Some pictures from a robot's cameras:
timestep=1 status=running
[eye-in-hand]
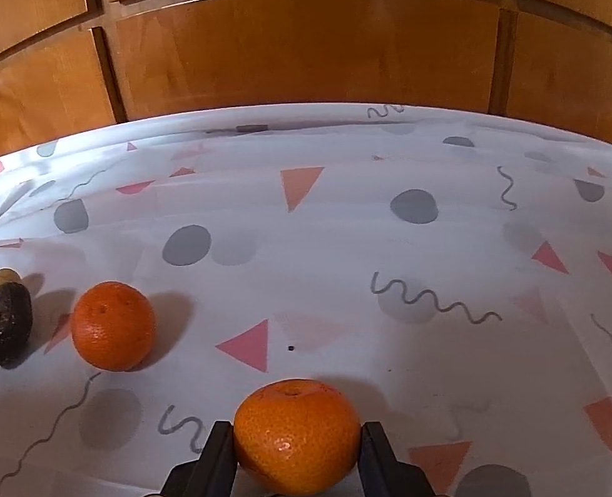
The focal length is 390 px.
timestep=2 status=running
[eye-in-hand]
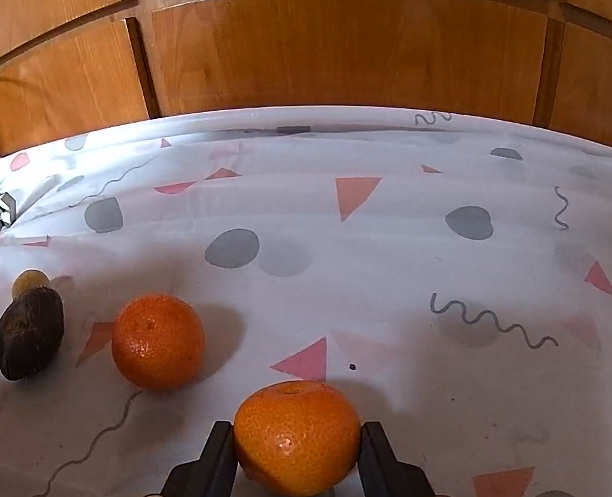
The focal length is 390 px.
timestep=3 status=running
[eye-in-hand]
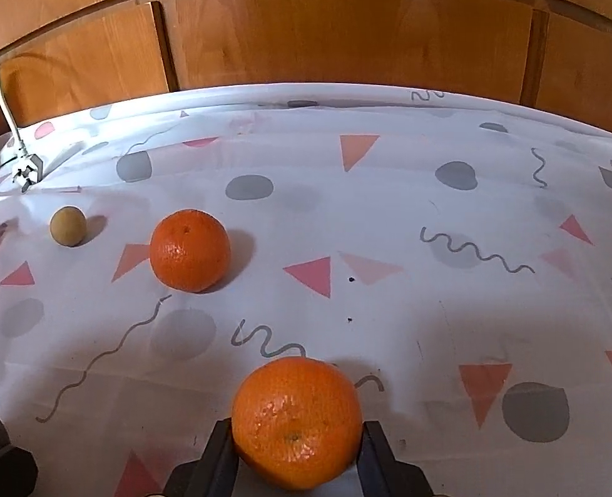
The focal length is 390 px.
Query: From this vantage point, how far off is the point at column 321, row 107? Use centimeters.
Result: 37.0 cm.
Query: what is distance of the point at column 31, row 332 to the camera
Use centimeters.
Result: 16.1 cm.
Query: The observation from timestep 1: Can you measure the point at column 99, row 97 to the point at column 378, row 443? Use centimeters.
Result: 41.8 cm.
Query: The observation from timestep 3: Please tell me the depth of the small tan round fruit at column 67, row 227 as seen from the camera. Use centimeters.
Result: 21.3 cm.
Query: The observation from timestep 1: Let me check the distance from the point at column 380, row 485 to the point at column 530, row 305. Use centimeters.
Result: 14.4 cm.
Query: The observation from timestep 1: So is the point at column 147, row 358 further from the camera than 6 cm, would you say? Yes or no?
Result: Yes.
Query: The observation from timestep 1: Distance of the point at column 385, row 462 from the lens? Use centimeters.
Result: 8.7 cm.
